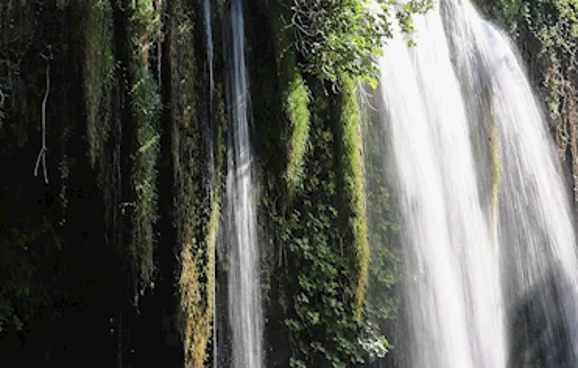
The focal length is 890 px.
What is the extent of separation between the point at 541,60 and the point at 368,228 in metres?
4.57

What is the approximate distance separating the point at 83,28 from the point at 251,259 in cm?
322

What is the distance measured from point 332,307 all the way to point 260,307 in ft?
4.07

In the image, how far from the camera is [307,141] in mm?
11350

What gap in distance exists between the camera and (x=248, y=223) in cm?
1062

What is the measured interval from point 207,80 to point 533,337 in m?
6.64

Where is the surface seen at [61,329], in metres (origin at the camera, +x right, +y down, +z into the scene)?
(-2.71, 1.75, 10.97)

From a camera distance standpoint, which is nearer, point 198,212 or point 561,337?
point 198,212

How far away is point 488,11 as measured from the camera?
14.6 m

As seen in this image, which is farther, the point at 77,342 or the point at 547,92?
the point at 547,92

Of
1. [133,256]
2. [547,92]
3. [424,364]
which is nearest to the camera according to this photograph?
[133,256]

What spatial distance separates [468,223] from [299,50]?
363 cm

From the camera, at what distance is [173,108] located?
994cm

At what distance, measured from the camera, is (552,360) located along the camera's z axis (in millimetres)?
13331

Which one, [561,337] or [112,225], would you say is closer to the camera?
[112,225]

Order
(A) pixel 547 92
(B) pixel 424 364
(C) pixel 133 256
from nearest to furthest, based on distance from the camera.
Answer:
(C) pixel 133 256, (B) pixel 424 364, (A) pixel 547 92

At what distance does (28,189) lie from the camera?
34.7 feet

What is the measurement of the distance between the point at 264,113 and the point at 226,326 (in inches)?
100

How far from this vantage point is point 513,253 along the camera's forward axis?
13493 mm

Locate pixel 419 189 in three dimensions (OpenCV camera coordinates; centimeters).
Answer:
(182, 8, 1220)

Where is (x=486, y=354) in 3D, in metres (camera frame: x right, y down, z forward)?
(2.77, 2.39, 12.21)

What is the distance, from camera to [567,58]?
14611mm

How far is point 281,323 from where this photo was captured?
1140 centimetres
